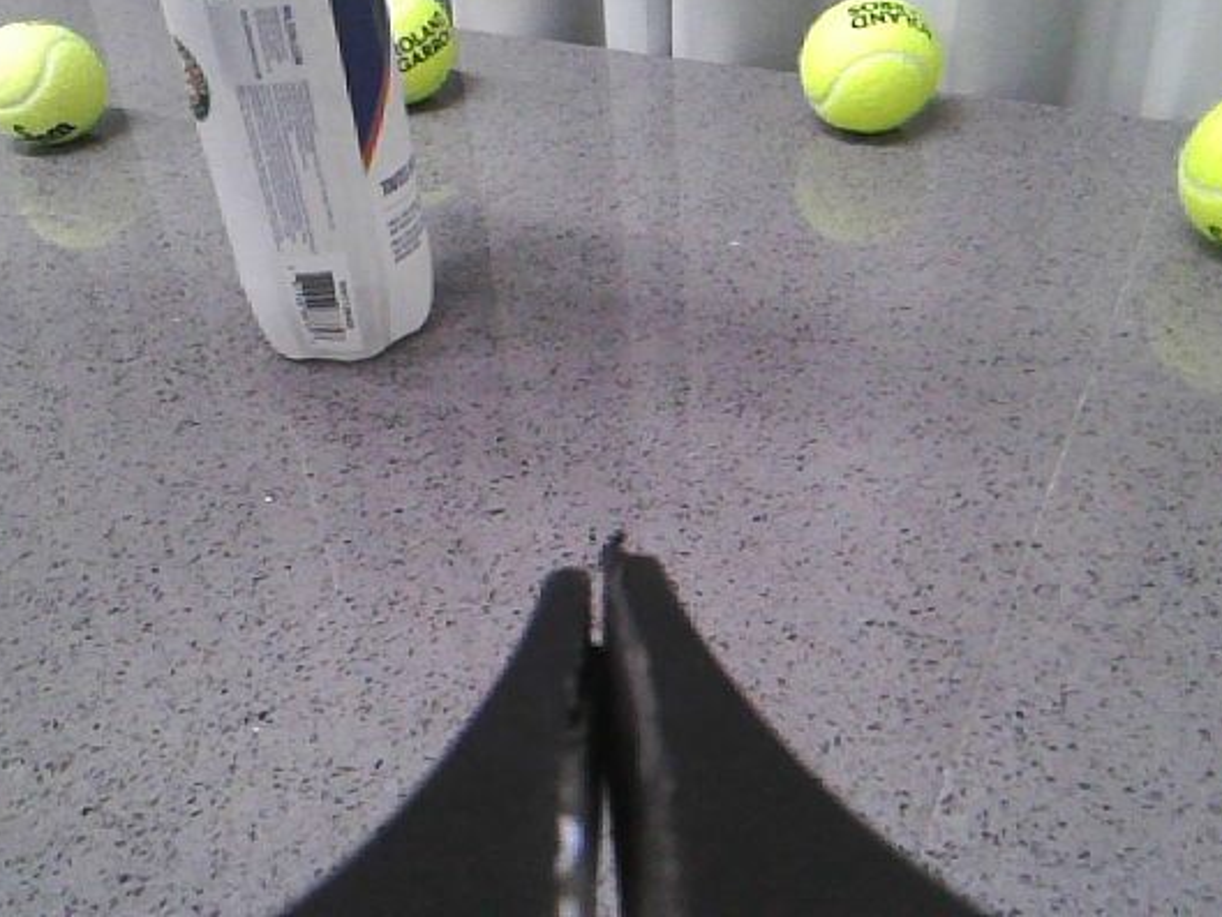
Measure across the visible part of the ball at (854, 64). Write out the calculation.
True size ≈ 6.8 cm
Endpoints: (800, 64), (941, 64)
Size in the image = 941 − 800 = 141 px
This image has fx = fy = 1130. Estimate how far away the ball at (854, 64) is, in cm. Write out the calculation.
Distance from the camera = focal length × true size / size in the image = 1130 × 6.8 / 141 = 54.5 cm
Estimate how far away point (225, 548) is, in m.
0.361
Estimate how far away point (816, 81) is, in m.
0.572
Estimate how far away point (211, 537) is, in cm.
36.6
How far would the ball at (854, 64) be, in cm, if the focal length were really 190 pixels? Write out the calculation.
Distance from the camera = focal length × true size / size in the image = 190 × 6.8 / 141 = 9.2 cm
